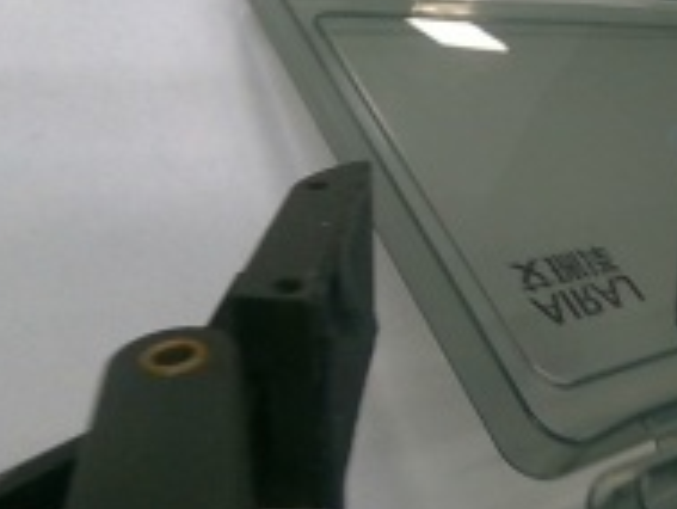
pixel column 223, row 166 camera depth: 0.160 metres.
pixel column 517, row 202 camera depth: 0.178 metres.
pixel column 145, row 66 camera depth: 0.169 metres.
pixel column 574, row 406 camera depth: 0.141 metres.
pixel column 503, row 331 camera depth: 0.149 metres.
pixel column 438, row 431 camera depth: 0.141 metres.
